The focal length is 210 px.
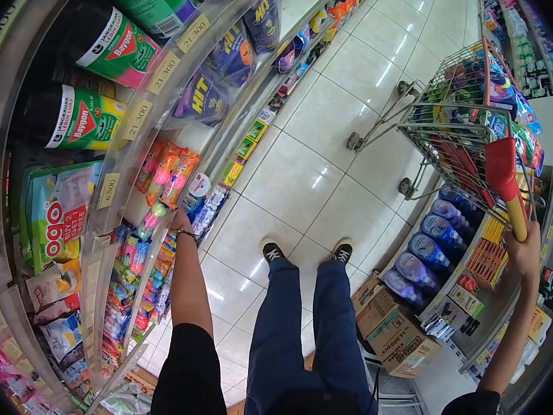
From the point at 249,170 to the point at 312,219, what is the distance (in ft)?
1.438

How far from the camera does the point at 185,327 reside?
0.968 feet

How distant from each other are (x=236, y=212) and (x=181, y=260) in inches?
28.38

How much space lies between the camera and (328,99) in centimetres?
102.4

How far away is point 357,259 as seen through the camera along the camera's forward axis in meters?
1.198

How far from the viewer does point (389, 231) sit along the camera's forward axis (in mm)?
1157

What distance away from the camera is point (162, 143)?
43.8 cm

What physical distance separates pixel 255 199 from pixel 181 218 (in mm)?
581

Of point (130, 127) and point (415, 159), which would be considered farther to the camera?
point (415, 159)

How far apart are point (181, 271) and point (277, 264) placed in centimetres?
79.9

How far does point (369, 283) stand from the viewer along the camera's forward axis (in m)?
1.163

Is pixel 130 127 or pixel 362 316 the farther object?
pixel 362 316

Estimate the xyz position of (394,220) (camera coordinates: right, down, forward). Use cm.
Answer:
(71.7, 8.1, 114.3)

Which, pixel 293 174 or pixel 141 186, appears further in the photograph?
pixel 293 174

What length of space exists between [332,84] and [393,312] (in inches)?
49.19

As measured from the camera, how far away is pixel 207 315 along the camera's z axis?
362 mm

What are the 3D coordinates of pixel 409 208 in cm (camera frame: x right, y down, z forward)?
(85.0, 0.9, 116.2)

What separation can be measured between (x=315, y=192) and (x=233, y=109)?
0.782 m

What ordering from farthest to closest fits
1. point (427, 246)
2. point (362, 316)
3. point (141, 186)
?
point (362, 316) → point (427, 246) → point (141, 186)

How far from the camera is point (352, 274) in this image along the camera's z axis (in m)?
1.210

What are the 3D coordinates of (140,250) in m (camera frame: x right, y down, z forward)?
(-0.362, 0.117, 0.477)

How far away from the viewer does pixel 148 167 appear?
1.436ft

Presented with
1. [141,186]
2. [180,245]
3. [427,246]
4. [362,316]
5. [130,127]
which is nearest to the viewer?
[130,127]
